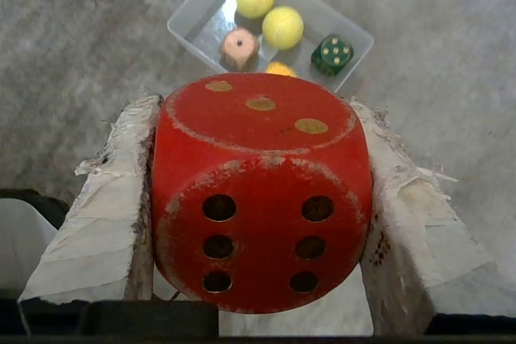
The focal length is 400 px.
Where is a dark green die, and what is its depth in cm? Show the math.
Position in the image: (332, 53)
Opposite edges: (319, 70), (344, 40)
Span in pixels = √((344 − 319)² + (70 − 40)²) = 39 px
Physical span ≈ 5.8 cm
Distance from the camera = focal length × physical span ÷ span in pixels = 400 × 5.8 ÷ 39 = 59.5 cm
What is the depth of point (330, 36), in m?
0.617
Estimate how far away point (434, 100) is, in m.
0.647
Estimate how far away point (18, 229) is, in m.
0.397
